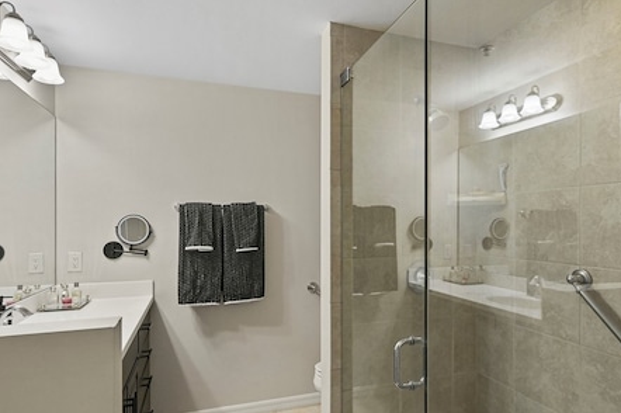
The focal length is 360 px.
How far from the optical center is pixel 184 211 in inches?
97.5

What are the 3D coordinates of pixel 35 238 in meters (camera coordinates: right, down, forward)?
(-1.54, 0.18, 2.03)

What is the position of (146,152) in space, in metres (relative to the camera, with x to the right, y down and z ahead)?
(-1.12, -0.36, 2.51)

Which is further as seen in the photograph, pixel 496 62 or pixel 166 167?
pixel 166 167

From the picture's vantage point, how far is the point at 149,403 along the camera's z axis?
2278 mm

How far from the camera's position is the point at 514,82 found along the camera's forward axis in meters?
1.11

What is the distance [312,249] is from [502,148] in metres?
1.85

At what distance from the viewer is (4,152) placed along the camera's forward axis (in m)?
1.75

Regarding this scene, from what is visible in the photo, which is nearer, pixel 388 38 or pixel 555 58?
pixel 555 58

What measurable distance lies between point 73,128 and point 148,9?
42.5 inches

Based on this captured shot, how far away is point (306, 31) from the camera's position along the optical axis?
77.7 inches

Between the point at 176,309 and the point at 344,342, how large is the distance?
52.0 inches

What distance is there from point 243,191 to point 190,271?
68cm

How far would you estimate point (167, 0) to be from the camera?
1.71 meters

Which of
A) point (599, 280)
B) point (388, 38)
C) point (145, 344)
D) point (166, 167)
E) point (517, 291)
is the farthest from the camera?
point (166, 167)

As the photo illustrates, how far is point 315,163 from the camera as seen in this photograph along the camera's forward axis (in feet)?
9.29

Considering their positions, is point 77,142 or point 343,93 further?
point 77,142

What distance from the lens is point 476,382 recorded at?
1158 millimetres

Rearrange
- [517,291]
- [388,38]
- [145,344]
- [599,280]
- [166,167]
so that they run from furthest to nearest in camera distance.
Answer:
[166,167]
[145,344]
[388,38]
[517,291]
[599,280]

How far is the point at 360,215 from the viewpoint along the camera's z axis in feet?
5.61

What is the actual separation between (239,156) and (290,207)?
20.8 inches

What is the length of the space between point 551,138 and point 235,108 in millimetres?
2148

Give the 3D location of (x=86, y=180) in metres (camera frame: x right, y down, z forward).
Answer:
(-1.47, -0.16, 2.40)
